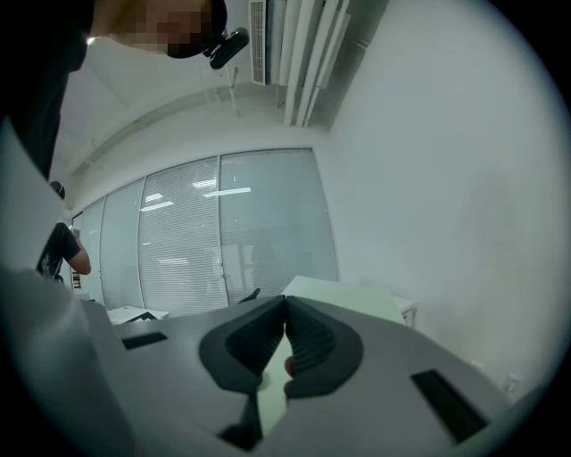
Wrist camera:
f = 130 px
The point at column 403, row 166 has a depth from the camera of sixty-five centimetres.
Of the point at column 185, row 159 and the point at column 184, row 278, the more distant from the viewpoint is the point at column 185, row 159.
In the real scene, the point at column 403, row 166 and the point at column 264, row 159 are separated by one hundred twenty-five centimetres, point to point.
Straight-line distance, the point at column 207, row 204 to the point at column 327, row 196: one hundred twenty centimetres.
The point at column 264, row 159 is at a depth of one hundred thirty-four centimetres.
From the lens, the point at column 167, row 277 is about one hundred three centimetres away.
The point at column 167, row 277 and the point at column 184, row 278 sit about twenty-one centimetres from each other.
